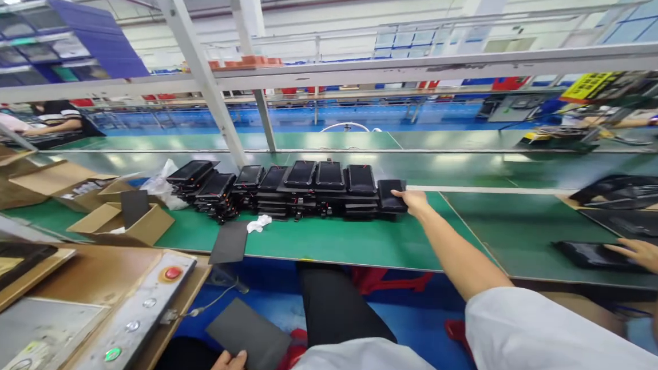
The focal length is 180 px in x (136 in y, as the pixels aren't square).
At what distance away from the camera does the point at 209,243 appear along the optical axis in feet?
2.097

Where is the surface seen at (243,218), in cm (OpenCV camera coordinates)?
(-31.8, 16.4, 61.7)

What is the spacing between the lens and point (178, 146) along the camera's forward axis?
19.457 ft

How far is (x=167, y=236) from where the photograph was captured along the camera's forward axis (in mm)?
634

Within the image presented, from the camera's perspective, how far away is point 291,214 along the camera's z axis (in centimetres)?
63.4

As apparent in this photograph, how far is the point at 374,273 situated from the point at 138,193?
1.136m

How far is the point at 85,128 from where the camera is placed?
4.675ft

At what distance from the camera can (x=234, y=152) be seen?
2.068 ft

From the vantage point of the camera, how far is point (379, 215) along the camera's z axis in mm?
678

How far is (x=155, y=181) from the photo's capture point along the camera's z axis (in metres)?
0.552

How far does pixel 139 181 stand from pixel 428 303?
1553mm

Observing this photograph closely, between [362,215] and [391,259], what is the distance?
0.205 metres

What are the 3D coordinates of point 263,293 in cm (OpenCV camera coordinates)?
(-38.5, 83.6, 98.3)

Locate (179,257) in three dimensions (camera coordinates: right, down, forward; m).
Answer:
(-0.394, 0.254, 0.405)

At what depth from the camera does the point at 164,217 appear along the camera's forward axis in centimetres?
53.1
